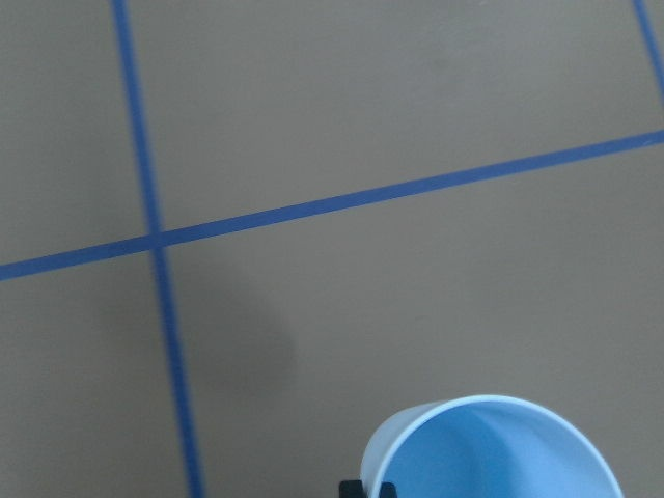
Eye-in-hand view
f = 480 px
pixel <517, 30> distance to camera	376mm
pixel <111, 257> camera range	325mm
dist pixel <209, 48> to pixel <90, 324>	210mm
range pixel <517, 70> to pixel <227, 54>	220mm
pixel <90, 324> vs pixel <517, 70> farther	pixel <517, 70>
